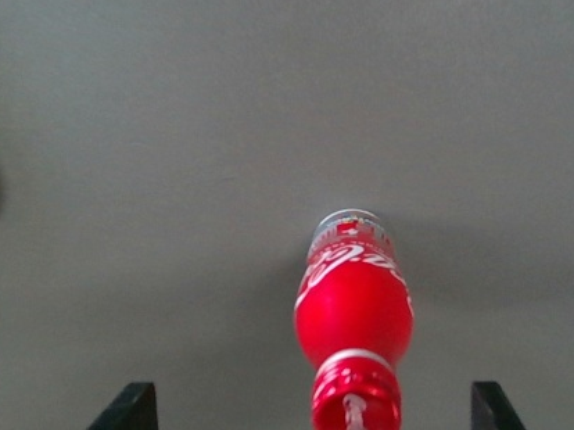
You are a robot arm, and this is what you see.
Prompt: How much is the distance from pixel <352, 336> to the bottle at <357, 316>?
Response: 0.4 inches.

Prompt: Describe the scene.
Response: A red bottle with white Coca-Cola lettering is seen on a plain grey surface. Two dark gripper fingertips show at the bottom edge, one on either side of it. Soft shadows spread across the surface around the bottle.

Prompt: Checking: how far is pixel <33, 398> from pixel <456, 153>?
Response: 12.2 inches.

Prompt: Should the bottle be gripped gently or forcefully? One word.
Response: Gently

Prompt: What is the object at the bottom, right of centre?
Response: A red Coca-Cola bottle

